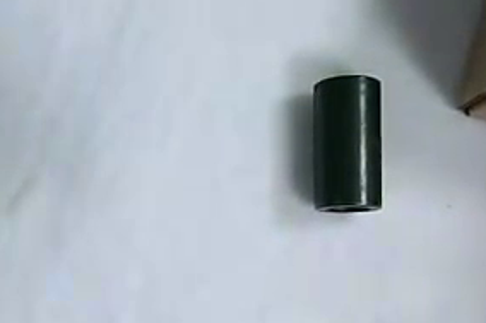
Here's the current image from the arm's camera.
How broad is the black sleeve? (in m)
0.018 m
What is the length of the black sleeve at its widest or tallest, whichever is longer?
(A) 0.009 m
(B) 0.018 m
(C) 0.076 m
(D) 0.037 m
D
